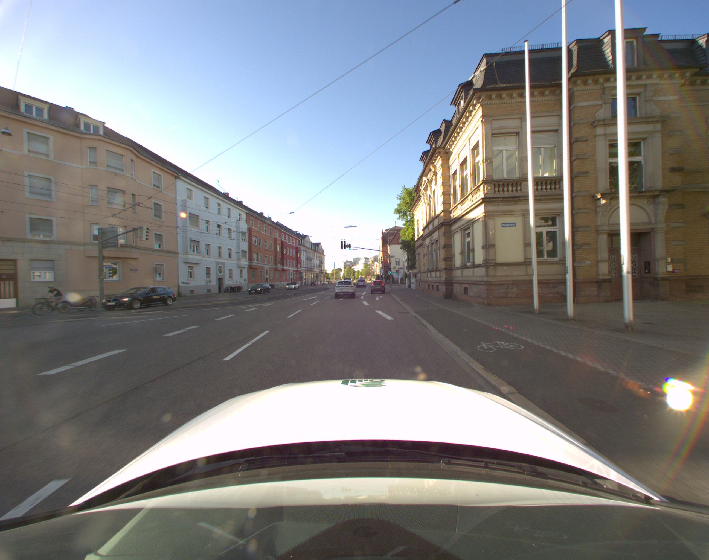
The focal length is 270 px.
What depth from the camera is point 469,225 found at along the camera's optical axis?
1490cm

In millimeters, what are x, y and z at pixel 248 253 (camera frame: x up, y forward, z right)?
(4801, 50785, -21299)

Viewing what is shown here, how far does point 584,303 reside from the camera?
11413 mm

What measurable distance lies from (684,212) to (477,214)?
8.99 m

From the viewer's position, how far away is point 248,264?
50900mm

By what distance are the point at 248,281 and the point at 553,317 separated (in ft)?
165

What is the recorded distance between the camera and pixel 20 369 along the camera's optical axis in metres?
4.65

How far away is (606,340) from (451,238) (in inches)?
523

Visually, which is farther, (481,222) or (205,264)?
(205,264)

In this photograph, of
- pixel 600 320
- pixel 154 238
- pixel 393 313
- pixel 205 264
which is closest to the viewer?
pixel 600 320

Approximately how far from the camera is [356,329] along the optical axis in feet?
26.3

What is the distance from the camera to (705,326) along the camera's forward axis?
21.5ft

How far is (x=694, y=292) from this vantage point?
12060 millimetres

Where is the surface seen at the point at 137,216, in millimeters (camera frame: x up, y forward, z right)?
(6236, 27104, -22683)

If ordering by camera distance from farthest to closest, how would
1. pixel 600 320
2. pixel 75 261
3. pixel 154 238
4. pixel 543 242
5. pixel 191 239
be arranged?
pixel 191 239
pixel 154 238
pixel 75 261
pixel 543 242
pixel 600 320

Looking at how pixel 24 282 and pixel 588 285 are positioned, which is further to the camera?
pixel 24 282

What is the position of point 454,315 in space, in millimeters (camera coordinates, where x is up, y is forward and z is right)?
(-1355, 9694, 3469)

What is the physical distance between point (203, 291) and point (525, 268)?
3859 centimetres

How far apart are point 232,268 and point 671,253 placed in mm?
48492

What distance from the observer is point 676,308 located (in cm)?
924

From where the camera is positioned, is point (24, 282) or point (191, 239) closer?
point (24, 282)

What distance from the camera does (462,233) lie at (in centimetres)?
1587

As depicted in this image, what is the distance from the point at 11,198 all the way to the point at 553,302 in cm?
3744
